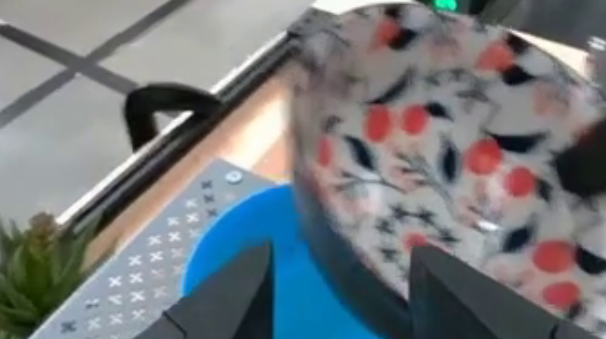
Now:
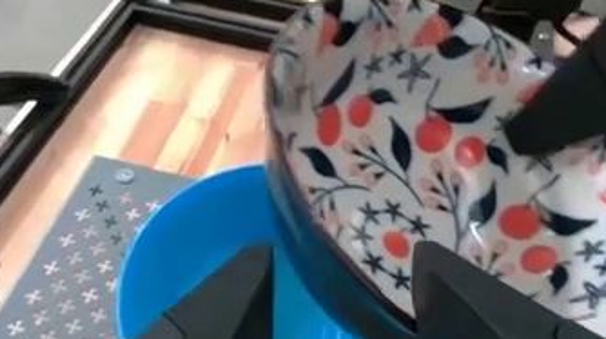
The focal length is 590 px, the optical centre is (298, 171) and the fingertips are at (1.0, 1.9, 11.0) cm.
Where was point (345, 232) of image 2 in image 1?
[368, 221]
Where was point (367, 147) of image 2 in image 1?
[414, 155]
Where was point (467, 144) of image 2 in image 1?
[515, 173]
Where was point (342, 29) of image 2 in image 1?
[400, 34]
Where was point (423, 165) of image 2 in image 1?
[468, 185]
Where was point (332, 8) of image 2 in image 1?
[392, 12]
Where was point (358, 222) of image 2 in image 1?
[384, 216]
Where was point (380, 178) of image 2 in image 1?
[420, 186]
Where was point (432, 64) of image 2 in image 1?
[492, 88]
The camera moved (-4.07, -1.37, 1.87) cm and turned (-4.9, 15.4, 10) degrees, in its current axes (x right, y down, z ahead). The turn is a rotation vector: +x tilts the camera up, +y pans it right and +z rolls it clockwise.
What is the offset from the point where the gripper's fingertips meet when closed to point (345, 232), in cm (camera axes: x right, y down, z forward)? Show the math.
Match in image 1: (368, 221)
Lens distortion: small
Without the rotation = (368, 221) rotated by (4.9, -15.4, -10) degrees = (212, 171)
Disparity in x = 212 - 345 = -133 px
Pixels from centre = 212 - 298 = -86 px
Depth = (focal length * move right - pixels from centre * move ahead) / disparity = (590 * (-4.07) - (-86) * 1.87) / (-133) = (-2401.3 - (-160.82)) / (-133) = -2240.48 / (-133) = 16.8 cm
Right of the camera = (x - centre x) * depth / focal length = (345 - 298) * 16.8 / 590 = 1.3 cm
Down from the camera = (y - centre y) * depth / focal length = (232 - 171) * 16.8 / 590 = 1.7 cm
From the fingertips = (right, down, depth) - fingertips = (1.3, 1.7, 16.8) - (1.0, 1.9, 11.0) = (0.3, -0.2, 5.8) cm
Between the fingers? no
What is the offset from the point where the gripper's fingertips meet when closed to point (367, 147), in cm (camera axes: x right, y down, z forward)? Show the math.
Match in image 1: (414, 155)
Lens distortion: small
Without the rotation = (414, 155) rotated by (4.9, -15.4, -10) degrees = (246, 99)
Disparity in x = 246 - 367 = -121 px
Pixels from centre = 246 - 298 = -52 px
Depth = (focal length * move right - pixels from centre * move ahead) / disparity = (590 * (-4.07) - (-52) * 1.87) / (-121) = (-2401.3 - (-97.24)) / (-121) = -2304.06 / (-121) = 19.0 cm
Right of the camera = (x - centre x) * depth / focal length = (367 - 298) * 19.0 / 590 = 2.2 cm
Down from the camera = (y - centre y) * depth / focal length = (147 - 171) * 19.0 / 590 = -0.8 cm
From the fingertips = (right, down, depth) - fingertips = (2.2, -0.8, 19.0) - (1.0, 1.9, 11.0) = (1.2, -2.7, 8.0) cm
Between the fingers? no
